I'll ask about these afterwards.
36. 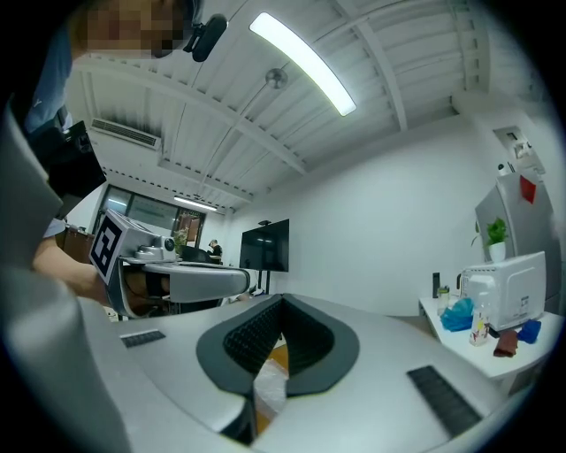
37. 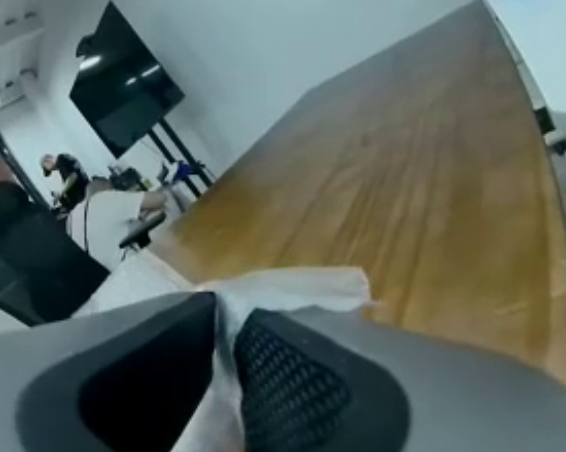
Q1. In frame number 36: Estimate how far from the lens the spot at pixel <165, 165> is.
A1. 6.5 ft

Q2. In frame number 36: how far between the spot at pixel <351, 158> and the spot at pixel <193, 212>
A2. 14.0 ft

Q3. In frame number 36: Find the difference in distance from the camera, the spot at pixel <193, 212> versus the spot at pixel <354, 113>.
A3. 8.0 ft

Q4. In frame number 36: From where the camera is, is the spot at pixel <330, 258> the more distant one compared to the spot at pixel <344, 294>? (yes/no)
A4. yes

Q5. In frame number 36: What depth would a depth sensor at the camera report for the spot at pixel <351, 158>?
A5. 5.4 ft

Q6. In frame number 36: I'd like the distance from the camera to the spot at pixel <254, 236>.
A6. 7.1 ft

